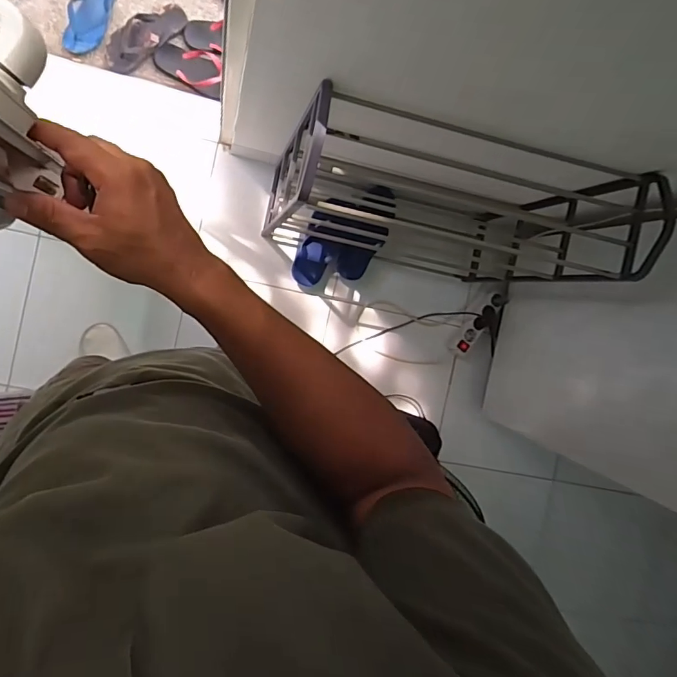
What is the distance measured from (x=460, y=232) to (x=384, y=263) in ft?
0.781

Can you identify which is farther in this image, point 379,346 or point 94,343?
point 379,346

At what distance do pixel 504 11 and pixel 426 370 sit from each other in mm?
915

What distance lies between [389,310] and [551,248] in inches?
18.24

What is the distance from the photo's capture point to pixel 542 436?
141.7cm

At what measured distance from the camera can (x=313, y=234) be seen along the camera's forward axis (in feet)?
4.071

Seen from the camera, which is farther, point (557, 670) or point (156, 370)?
point (156, 370)

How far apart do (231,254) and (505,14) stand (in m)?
0.812

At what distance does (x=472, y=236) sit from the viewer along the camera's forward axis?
1.377 meters

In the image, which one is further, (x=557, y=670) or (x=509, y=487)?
(x=509, y=487)

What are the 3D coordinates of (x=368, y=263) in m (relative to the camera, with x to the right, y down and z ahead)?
(0.077, -0.216, 1.329)

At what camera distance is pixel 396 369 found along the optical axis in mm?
1434

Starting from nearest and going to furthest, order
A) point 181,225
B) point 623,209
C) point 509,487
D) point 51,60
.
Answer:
point 181,225
point 623,209
point 51,60
point 509,487

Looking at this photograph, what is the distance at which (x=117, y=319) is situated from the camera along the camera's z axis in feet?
4.144

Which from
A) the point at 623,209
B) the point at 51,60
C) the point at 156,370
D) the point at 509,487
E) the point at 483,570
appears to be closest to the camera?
the point at 483,570

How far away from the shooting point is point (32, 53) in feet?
0.765

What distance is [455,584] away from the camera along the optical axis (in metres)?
0.267

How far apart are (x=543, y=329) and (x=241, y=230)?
0.823 m

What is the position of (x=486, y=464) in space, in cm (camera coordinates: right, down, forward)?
(46.0, 39.1, 163.9)

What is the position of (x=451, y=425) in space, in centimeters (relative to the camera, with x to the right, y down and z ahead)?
(36.9, 28.3, 170.4)

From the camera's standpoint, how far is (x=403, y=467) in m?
0.362

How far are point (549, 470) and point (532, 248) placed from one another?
67.1 centimetres

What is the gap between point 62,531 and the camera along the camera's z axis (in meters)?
0.233
